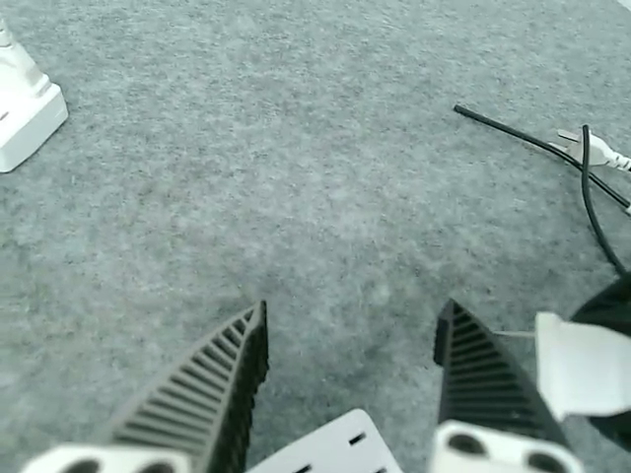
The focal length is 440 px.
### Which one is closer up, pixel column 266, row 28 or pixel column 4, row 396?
Pixel column 4, row 396.

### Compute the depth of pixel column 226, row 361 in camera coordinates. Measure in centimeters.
10 centimetres.

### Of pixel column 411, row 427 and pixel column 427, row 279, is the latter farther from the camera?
Yes.

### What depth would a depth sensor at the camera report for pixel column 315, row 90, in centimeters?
30 centimetres.

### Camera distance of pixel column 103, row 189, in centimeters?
21 centimetres.

